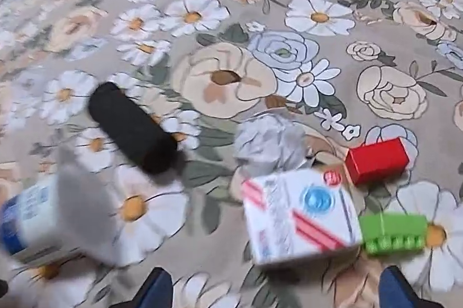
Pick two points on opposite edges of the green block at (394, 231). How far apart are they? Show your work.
True span ≈ 2.5 cm
Edges: (394, 212), (394, 254)
Apparent span = 254 − 212 = 42 px
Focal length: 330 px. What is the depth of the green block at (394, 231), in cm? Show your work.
Depth = focal length × true span ÷ apparent span = 330 × 2.5 ÷ 42 = 19.6 cm
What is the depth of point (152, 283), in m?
0.105
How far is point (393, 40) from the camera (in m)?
0.300
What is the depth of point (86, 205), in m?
0.180
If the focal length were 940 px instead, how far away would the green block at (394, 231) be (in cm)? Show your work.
Depth = focal length × true span ÷ apparent span = 940 × 2.5 ÷ 42 = 56.0 cm
